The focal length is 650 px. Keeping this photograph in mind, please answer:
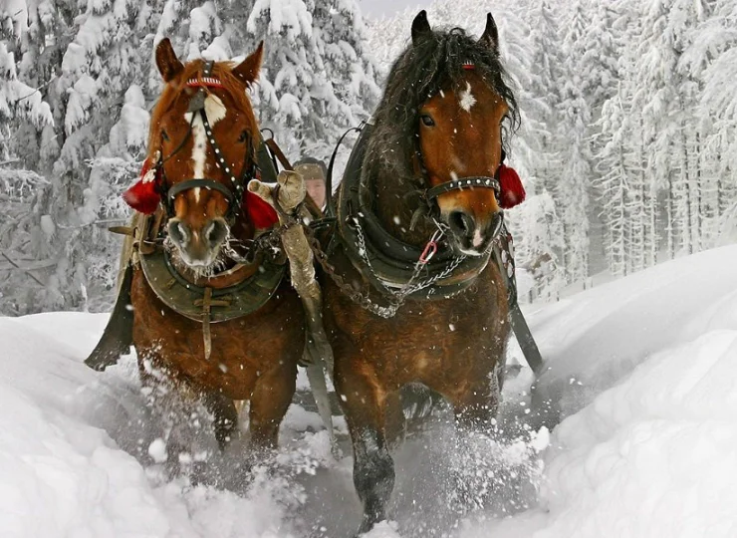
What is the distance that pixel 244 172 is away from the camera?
304cm

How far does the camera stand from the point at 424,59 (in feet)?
9.23

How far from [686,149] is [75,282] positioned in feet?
69.5

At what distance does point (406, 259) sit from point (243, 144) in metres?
0.93

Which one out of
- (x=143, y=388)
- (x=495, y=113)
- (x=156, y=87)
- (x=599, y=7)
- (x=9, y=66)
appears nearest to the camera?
(x=495, y=113)

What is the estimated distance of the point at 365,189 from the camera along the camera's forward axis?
321 centimetres

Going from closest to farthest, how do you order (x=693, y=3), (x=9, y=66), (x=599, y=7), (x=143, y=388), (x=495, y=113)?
(x=495, y=113) → (x=143, y=388) → (x=9, y=66) → (x=693, y=3) → (x=599, y=7)

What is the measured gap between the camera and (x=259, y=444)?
349 cm

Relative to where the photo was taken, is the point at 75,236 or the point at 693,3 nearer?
the point at 75,236

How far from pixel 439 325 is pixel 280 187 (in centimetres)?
101

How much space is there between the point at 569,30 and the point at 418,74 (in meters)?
29.7

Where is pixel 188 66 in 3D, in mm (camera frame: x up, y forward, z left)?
(956, 3053, 848)

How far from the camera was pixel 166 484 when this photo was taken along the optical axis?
2957 millimetres

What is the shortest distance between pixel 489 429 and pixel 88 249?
987 cm

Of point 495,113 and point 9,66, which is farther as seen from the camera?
point 9,66

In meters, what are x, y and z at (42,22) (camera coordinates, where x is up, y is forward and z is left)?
(3.90, 10.24, 5.16)

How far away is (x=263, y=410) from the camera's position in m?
3.42

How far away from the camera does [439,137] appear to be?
2672mm

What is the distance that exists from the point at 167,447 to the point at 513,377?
120 inches

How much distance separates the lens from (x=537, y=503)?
3.01m

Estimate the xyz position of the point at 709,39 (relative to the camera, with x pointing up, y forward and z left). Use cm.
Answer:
(496, 1398, -737)

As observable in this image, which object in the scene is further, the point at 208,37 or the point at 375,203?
the point at 208,37

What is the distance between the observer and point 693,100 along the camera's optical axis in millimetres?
21328
